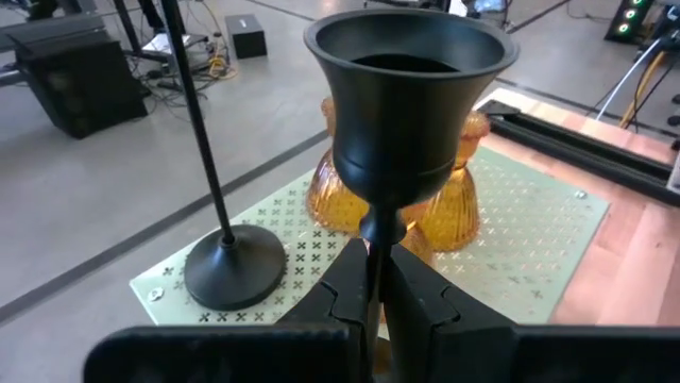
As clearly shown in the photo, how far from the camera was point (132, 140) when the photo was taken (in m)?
2.047

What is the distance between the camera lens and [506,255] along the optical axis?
0.824 feet

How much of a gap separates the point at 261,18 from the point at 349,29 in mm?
4181

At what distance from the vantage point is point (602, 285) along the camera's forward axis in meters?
0.386

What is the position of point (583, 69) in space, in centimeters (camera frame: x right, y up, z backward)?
(200.3, 104.1, -283.2)

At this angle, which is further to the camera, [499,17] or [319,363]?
[499,17]

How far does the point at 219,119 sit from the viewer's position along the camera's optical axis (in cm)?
223.4

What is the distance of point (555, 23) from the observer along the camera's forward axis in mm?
3683

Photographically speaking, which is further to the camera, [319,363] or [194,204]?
[194,204]

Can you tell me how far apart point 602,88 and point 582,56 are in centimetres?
63.6

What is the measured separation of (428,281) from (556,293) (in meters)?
0.201

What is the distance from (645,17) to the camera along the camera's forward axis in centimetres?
307.1

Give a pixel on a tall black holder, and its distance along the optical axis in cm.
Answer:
(405, 96), 6.5 cm

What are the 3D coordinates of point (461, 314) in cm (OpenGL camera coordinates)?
(2.1, -2.2, -6.2)

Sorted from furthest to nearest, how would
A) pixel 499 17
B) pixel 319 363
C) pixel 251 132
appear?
1. pixel 499 17
2. pixel 251 132
3. pixel 319 363

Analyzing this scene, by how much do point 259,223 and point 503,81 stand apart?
9.467 feet

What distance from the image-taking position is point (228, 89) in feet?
8.370

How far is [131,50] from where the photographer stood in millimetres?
2669
